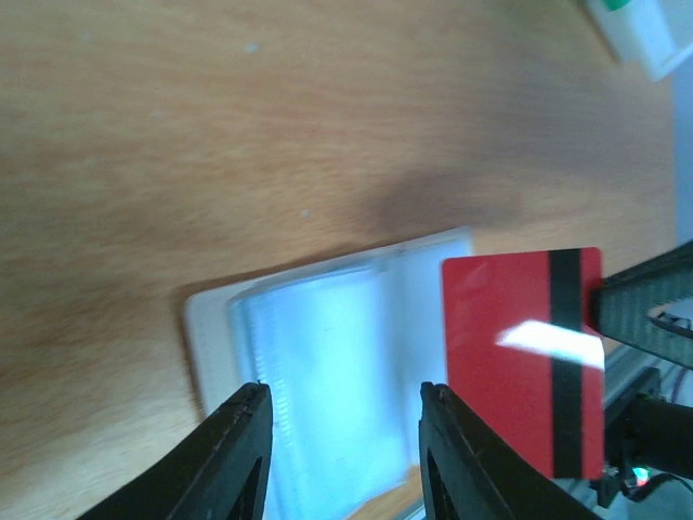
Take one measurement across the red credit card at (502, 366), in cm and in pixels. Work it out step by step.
True size ≈ 5.2 cm
Edge pixels: (447, 369), (602, 362)
Size in the image = √((602 − 447)² + (369 − 362)²) = 155 px
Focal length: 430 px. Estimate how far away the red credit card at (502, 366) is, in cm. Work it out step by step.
Distance from the camera = focal length × true size / size in the image = 430 × 5.2 / 155 = 14.4 cm
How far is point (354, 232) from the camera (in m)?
0.179
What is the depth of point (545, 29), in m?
0.303
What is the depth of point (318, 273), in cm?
16.1
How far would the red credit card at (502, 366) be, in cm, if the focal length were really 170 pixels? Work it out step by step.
Distance from the camera = focal length × true size / size in the image = 170 × 5.2 / 155 = 5.7 cm
